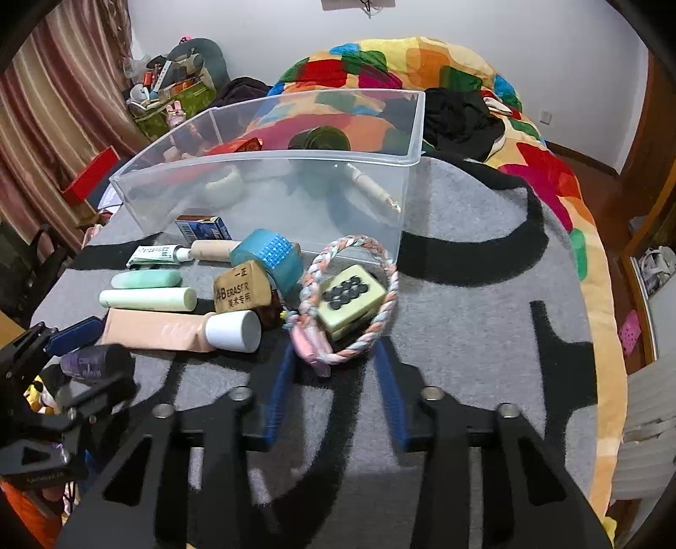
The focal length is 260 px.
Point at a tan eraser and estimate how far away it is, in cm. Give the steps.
Location: (241, 289)
Opposite edges: (240, 264), (244, 310)
Apparent size = √((244 − 240)² + (310 − 264)²) = 46 px
Physical size ≈ 2.4 cm
Depth = focal length × physical size / apparent size = 260 × 2.4 / 46 = 13.6 cm
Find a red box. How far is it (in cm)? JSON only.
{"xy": [235, 146], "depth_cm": 23.4}
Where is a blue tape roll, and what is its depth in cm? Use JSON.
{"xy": [270, 258], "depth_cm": 12.3}
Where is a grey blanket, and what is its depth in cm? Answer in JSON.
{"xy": [464, 261], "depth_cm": 15.2}
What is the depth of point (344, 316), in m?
0.119
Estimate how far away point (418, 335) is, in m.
0.128
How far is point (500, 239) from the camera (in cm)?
15.8
